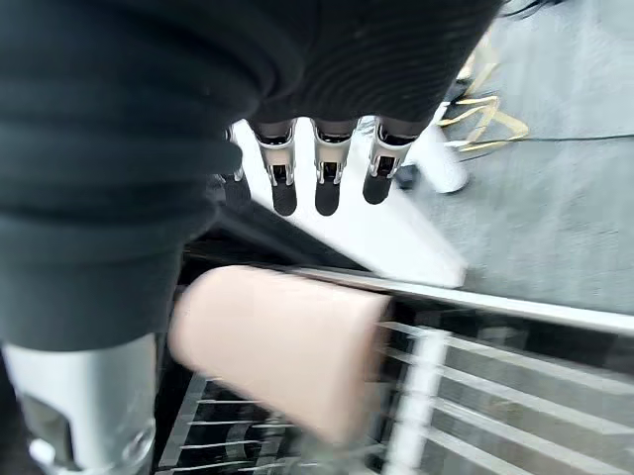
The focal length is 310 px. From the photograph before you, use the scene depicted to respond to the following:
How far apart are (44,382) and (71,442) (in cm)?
1.5

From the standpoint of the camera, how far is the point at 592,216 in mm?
561

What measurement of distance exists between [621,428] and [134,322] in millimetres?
266

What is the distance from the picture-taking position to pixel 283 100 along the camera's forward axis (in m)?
0.073

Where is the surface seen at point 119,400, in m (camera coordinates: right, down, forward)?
(-0.036, 0.029, 0.062)

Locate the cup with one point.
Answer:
(288, 337)

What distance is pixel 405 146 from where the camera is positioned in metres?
0.131

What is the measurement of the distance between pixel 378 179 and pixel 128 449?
14.5 centimetres

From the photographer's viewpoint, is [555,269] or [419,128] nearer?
[419,128]

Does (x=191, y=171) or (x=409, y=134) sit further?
(x=409, y=134)

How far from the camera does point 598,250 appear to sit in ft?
1.763

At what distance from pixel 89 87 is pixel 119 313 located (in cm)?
3.5

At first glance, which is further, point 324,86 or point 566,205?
point 566,205

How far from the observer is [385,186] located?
0.542ft

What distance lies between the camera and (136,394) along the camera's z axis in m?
0.064

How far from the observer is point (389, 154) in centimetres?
13.9

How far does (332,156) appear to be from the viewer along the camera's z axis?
140mm

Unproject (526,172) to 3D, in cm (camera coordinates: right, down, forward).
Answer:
(48.5, -17.1, 67.2)
